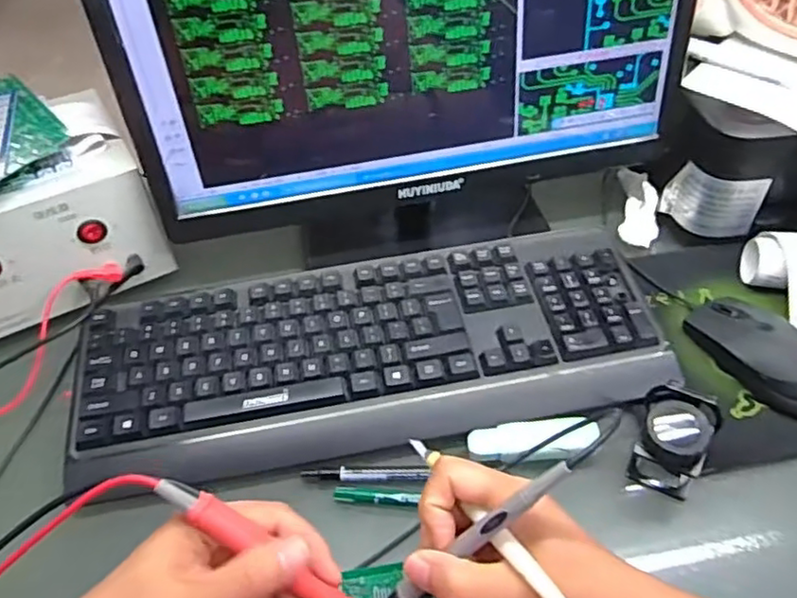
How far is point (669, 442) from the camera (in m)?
0.39
